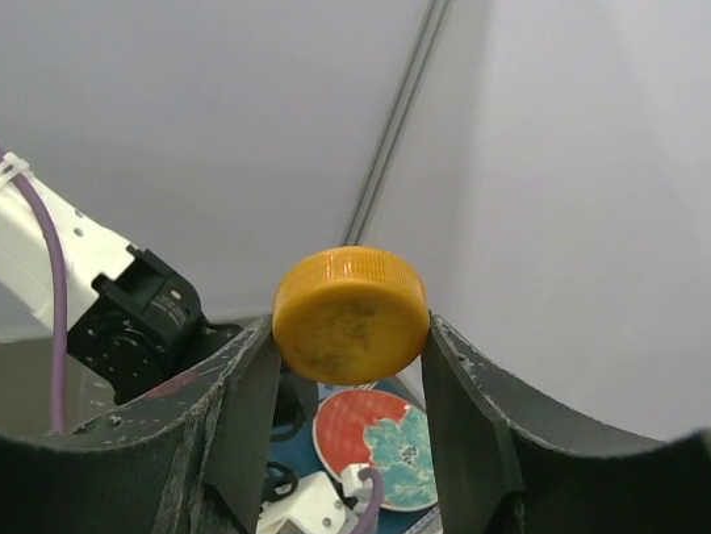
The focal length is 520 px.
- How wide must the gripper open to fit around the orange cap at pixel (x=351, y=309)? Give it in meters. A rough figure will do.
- 0.04 meters.
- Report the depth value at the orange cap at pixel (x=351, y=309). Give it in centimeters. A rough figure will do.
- 13 centimeters.
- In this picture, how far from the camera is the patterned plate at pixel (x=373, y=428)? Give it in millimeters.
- 793 millimeters.
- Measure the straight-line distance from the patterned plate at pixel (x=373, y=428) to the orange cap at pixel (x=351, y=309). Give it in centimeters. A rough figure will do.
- 71 centimeters.
